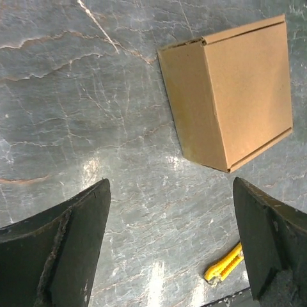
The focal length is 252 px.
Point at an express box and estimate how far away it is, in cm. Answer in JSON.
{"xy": [234, 89], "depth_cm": 20.3}
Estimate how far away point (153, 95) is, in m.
0.231
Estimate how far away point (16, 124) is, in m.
0.176
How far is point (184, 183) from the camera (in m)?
0.273
